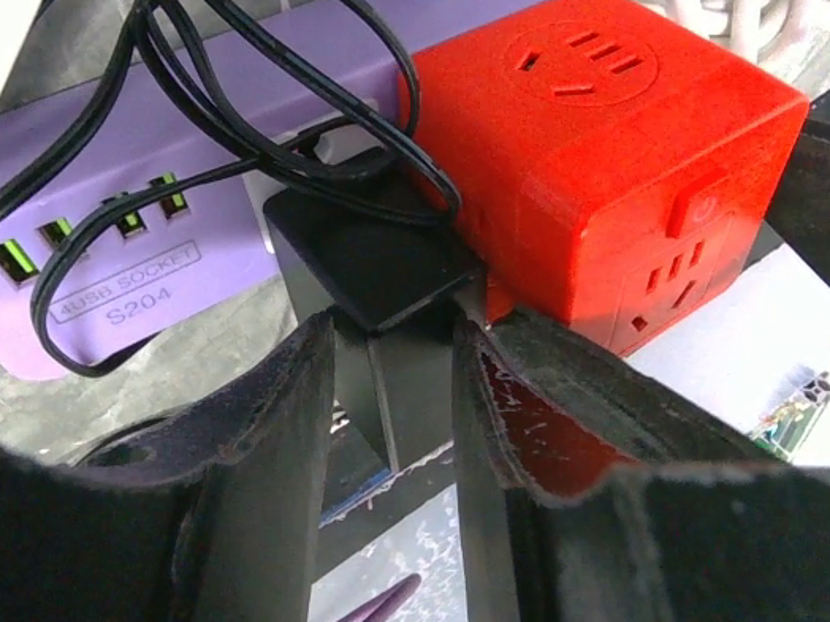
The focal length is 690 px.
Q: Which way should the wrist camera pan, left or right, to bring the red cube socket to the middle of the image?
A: Right
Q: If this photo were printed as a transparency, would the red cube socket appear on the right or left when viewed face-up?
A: Right
